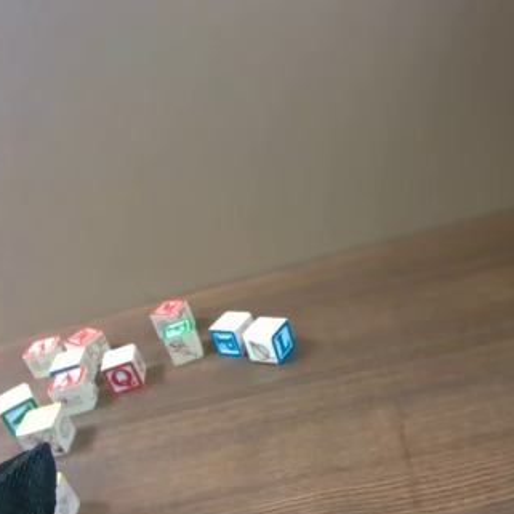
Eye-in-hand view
[request] To drag the red marking @ 88,333 away from the cube @ 269,338, should I pull it leftward in the picture?
(A) no
(B) yes
[reply] B
[request] To line the cube @ 269,338 up horizontally with the red marking @ 88,333 in the image, which way should it slide, left or right?
(A) left
(B) right
[reply] A
